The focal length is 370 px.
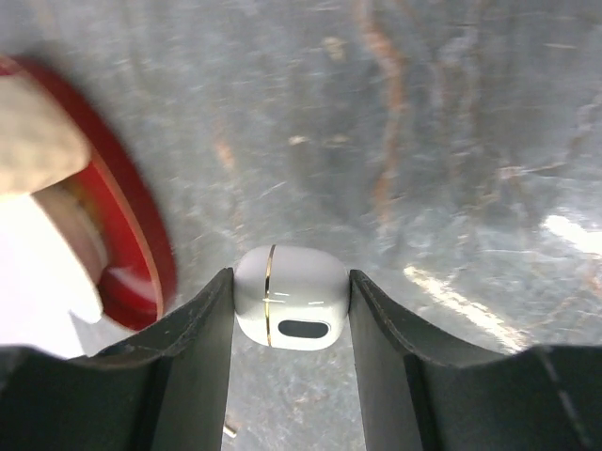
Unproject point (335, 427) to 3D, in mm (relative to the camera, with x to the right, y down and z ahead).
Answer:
(30, 169, 305)

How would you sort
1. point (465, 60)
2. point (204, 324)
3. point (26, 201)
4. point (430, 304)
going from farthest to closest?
point (26, 201) → point (430, 304) → point (465, 60) → point (204, 324)

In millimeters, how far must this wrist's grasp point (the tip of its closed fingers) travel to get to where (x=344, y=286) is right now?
24

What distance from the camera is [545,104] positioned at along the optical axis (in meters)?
0.118

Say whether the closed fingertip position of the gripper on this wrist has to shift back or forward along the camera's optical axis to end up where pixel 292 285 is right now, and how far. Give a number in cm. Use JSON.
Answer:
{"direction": "back", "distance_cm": 1.8}

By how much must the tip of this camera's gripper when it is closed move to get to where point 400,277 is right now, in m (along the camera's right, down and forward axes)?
(0.053, 0.005, 0.039)

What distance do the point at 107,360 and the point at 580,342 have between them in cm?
17.3

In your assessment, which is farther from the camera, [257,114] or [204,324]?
[257,114]

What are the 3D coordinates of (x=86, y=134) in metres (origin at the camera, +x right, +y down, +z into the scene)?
(-0.152, -0.065, 0.259)

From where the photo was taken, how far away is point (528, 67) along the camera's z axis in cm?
11.5

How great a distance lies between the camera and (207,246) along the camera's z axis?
0.924 feet

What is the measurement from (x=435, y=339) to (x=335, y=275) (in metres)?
0.058

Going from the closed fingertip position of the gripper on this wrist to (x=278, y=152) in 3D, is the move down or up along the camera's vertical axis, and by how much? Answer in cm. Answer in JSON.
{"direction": "up", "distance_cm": 6.0}

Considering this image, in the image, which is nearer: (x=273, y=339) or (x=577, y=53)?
(x=577, y=53)

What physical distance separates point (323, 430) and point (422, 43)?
313 mm

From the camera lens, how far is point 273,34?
16.2 centimetres

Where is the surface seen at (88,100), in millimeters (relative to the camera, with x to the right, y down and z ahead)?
(-160, -96, 276)

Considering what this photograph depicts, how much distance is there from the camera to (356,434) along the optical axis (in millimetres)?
291

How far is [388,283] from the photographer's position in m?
0.194

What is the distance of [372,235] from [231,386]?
28.9 cm

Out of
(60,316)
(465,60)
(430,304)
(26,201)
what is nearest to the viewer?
(465,60)

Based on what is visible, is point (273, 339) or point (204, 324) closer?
point (204, 324)

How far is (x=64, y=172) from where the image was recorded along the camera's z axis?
0.299 metres

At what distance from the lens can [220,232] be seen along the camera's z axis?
0.859 feet

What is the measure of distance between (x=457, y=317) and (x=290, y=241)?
101 mm

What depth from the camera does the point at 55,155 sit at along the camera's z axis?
0.279m

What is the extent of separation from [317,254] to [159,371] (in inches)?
3.39
